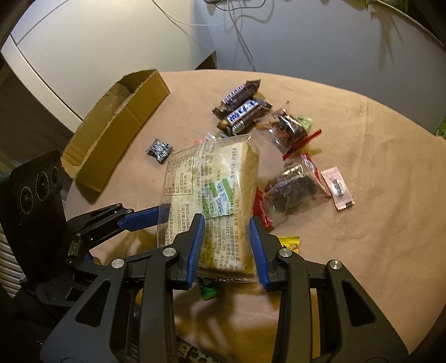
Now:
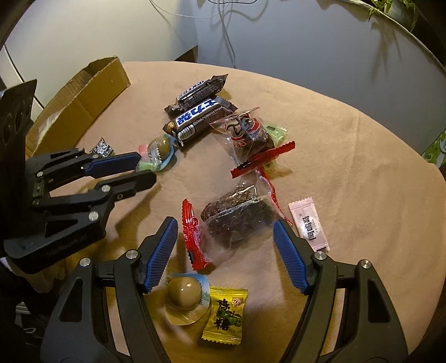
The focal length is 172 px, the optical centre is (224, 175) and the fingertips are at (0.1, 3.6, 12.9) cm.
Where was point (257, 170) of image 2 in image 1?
[303, 155]
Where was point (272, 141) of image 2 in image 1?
[305, 131]
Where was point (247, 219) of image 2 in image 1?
[297, 189]
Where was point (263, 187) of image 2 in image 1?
[307, 166]
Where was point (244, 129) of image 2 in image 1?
[286, 125]
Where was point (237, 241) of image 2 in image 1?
[290, 206]
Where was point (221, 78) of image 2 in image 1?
[255, 83]
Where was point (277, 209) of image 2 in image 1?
[318, 182]
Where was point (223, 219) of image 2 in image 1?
[280, 189]
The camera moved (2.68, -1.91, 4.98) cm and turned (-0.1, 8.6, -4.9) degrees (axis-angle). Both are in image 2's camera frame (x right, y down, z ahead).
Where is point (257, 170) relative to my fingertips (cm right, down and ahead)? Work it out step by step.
Match in image 1: (303, 155)
Lens distortion: too large to triangulate
Estimated depth ≈ 14.0 cm
Right of the camera = (x − centre x) × depth ÷ focal length = (257 − 224) × 14.0 ÷ 172 = 2.7 cm
Down from the camera = (y − centre y) × depth ÷ focal length = (170 − 175) × 14.0 ÷ 172 = -0.4 cm
From the fingertips = (right, down, depth) − fingertips = (2.7, -0.4, 14.0) − (0.1, 3.6, 12.9) = (2.6, -4.0, 1.1) cm
Between the fingers? no
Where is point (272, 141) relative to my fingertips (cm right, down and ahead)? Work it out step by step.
Match in image 1: (305, 131)
Lens distortion: too large to triangulate
Estimated depth ≈ 13.0 cm
Right of the camera ≈ 3.8 cm
Down from the camera ≈ -2.7 cm
From the fingertips = (right, down, depth) − fingertips = (3.8, -2.7, 13.0) − (0.1, 3.6, 12.9) = (3.7, -6.3, 0.1) cm
Between the fingers? no
